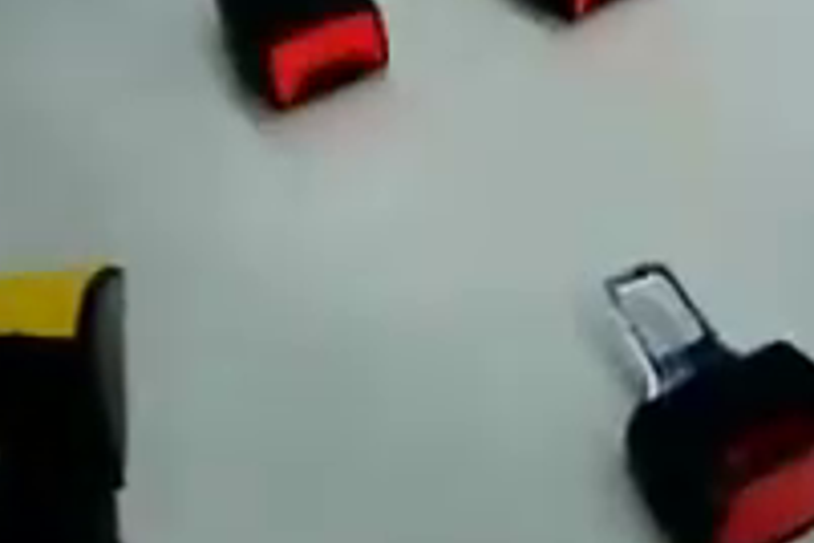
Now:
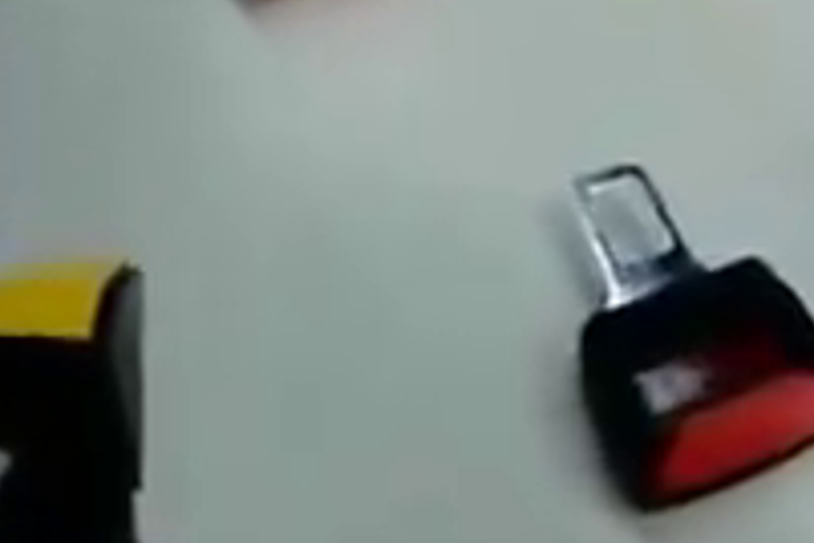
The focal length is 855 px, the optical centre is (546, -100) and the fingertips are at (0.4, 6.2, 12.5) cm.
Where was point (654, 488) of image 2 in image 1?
out of view
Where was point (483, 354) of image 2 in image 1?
[529, 452]
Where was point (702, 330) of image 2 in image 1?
[742, 410]
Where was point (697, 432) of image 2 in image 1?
[746, 502]
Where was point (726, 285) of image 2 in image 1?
[759, 367]
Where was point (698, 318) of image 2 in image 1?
[737, 399]
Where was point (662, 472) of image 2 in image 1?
[716, 541]
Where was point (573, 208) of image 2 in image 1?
[605, 309]
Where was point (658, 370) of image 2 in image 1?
[705, 450]
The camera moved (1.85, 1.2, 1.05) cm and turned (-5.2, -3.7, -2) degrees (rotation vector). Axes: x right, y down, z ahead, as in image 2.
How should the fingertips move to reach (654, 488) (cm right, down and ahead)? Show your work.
In image 1: out of view, so can't triangulate
Estimated depth ~ 14.3 cm
Right of the camera ~ 2.2 cm
Down from the camera ~ 11.9 cm
From the fingertips = (right, down, depth) - fingertips = (2.2, 11.9, 14.3) - (0.4, 6.2, 12.5) = (1.8, 5.7, 1.8) cm
Between the fingers? no
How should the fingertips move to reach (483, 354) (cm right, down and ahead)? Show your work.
In image 1: (529, 452)
Lens distortion: large, but it has little effect on this depth
Corrected for the turn = (529, 452) rotated by (5.2, 3.7, 2) degrees = (567, 348)
Shift in x = 567 - 483 = 84 px
Pixels from centre = 567 - 546 = 21 px
Depth = (focal length * move right - pixels from centre * move ahead) / shift = (855 * 1.85 - 21 * 1.05) / 84 = (1581.75 - 22.05) / 84 = 1559.7 / 84 = 18.6 cm
Right of the camera ~ -1.5 cm
Down from the camera ~ 11.0 cm
From the fingertips = (right, down, depth) - fingertips = (-1.5, 11.0, 18.6) - (0.4, 6.2, 12.5) = (-1.9, 4.8, 6.1) cm
Between the fingers? no
